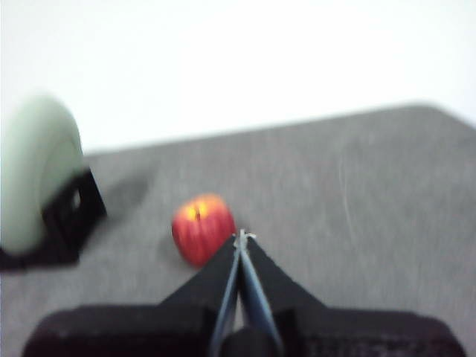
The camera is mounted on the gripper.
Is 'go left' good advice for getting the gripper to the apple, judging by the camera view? yes
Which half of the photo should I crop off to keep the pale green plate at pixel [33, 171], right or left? right
